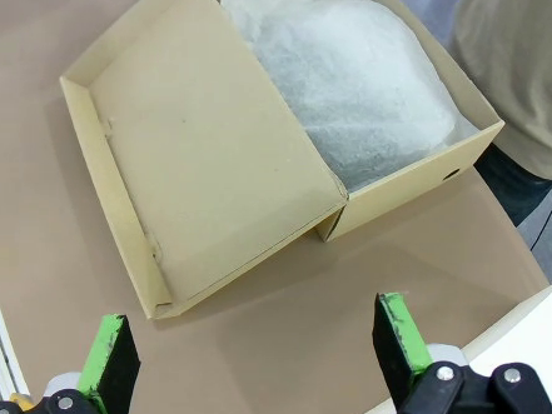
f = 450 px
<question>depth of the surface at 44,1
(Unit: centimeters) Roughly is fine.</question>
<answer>63 cm.</answer>
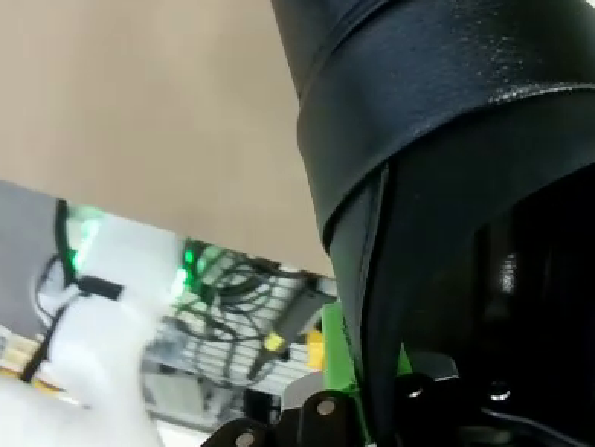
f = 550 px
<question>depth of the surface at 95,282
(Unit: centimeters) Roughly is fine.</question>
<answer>65 cm.</answer>
